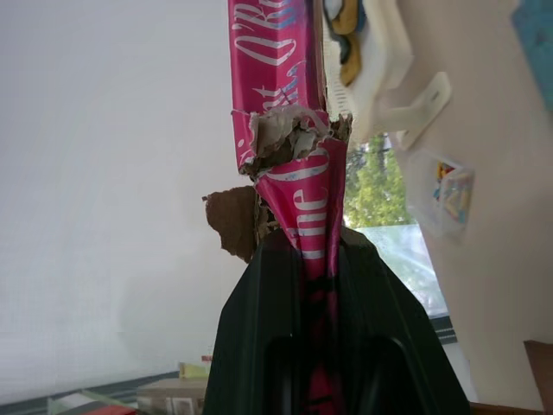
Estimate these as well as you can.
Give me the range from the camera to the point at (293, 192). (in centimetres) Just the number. 7.8
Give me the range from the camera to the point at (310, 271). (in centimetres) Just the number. 7.6
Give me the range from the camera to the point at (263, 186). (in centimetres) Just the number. 8.3
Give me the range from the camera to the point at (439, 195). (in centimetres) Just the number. 45.6
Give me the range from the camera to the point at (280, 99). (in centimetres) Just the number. 10.2
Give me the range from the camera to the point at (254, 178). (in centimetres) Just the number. 8.6
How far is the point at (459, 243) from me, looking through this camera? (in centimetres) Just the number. 46.8
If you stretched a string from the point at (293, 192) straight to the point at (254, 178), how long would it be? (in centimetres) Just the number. 1.3
